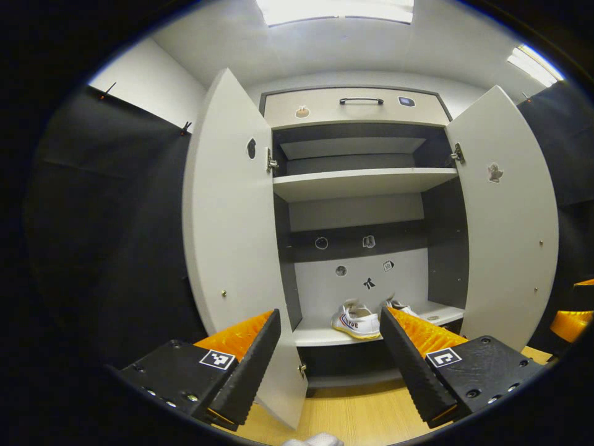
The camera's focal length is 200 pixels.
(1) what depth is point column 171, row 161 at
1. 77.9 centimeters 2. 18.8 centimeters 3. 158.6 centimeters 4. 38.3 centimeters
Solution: 1
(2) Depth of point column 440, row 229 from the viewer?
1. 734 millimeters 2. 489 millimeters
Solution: 2
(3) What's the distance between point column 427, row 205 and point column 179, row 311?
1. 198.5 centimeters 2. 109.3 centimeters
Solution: 2
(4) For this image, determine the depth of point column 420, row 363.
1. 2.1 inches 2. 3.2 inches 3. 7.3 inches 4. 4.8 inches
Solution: 1
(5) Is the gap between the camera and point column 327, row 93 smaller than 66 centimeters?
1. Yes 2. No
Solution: 1
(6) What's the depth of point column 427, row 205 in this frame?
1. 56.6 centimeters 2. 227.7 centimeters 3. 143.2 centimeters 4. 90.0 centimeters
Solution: 1
